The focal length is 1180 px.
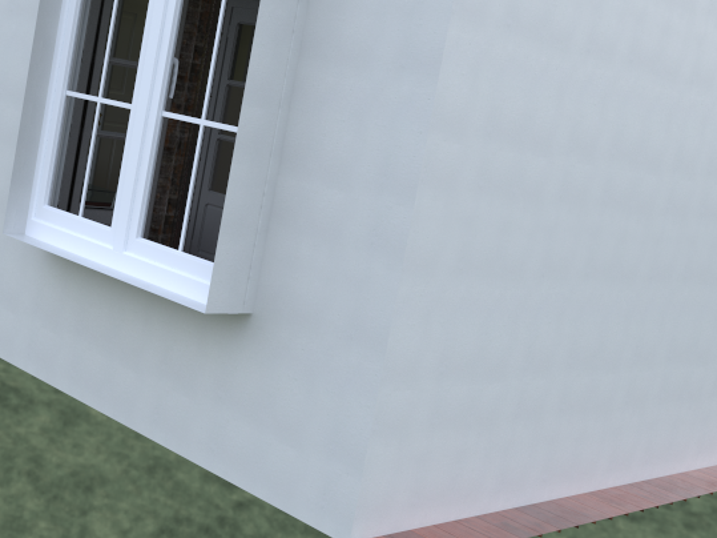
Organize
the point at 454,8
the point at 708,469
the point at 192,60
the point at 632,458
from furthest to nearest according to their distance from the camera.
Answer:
the point at 192,60, the point at 708,469, the point at 632,458, the point at 454,8

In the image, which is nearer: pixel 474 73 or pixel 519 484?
pixel 474 73

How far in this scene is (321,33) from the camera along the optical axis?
457 cm

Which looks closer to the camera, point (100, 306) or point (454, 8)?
point (454, 8)

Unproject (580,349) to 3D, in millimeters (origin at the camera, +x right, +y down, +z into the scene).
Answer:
(977, 353, 5393)

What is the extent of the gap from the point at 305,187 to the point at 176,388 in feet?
3.67

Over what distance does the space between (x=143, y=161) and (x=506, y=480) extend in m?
2.07

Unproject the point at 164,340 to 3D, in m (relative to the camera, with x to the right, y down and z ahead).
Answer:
(-0.85, 0.31, 5.14)

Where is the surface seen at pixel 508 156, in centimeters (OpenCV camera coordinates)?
(58, -44, 464)

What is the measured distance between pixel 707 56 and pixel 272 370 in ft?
8.51

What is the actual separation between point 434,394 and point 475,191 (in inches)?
31.5

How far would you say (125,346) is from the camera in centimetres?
531

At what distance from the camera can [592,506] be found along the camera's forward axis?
5.53 meters

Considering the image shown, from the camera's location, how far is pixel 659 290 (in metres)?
5.83

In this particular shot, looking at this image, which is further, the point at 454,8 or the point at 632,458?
the point at 632,458

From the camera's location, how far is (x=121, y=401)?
5.32 meters

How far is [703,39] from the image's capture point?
5.59 m

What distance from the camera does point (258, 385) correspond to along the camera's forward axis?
4.76 meters

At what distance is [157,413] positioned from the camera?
5157mm

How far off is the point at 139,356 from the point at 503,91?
2004 mm

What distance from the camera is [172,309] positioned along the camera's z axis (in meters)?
5.11

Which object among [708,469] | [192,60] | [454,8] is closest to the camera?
[454,8]

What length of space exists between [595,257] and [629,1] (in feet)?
3.63
